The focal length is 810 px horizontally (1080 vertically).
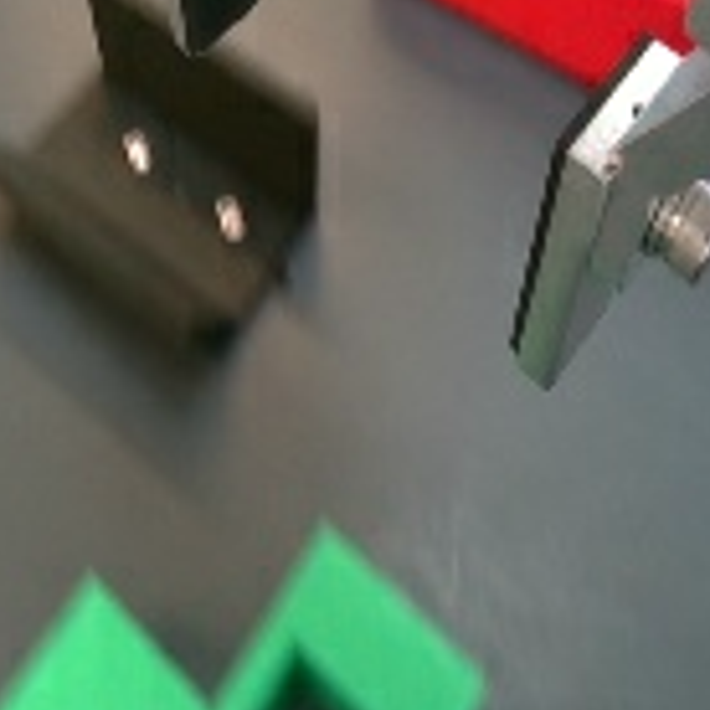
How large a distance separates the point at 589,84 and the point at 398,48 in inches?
3.65

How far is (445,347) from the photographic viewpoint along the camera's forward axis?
326 millimetres

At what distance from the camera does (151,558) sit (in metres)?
0.285

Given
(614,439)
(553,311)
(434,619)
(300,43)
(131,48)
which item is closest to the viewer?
(553,311)

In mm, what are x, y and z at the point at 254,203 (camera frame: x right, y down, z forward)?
(-43, -49, 343)

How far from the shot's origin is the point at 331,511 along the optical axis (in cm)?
29.6

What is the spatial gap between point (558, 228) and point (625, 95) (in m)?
0.018

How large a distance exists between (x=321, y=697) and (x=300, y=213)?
0.495 feet

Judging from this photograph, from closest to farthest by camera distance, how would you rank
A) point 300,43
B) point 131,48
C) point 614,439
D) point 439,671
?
point 439,671 < point 614,439 < point 131,48 < point 300,43

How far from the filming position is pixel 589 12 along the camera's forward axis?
1.189ft

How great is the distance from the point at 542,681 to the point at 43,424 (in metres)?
0.194

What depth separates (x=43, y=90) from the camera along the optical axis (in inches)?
14.66

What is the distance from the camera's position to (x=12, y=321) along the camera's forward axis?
1.050 ft

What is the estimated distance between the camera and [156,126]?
356mm

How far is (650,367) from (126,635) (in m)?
0.214

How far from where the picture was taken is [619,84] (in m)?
0.121

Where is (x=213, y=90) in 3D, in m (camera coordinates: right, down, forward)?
(-0.059, -0.083, 0.329)

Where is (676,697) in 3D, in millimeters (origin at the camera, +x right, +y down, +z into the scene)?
(108, 86, 275)

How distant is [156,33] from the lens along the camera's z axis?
329mm

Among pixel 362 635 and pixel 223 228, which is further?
pixel 223 228

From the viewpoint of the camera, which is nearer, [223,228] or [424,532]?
[424,532]

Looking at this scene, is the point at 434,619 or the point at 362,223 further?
the point at 362,223

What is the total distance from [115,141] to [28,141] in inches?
1.74
